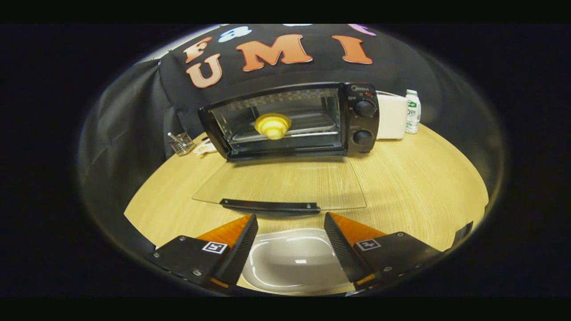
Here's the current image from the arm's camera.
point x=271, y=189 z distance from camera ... 10.5 inches
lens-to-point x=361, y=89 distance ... 6.8 inches
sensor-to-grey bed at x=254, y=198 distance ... no grey bed in view
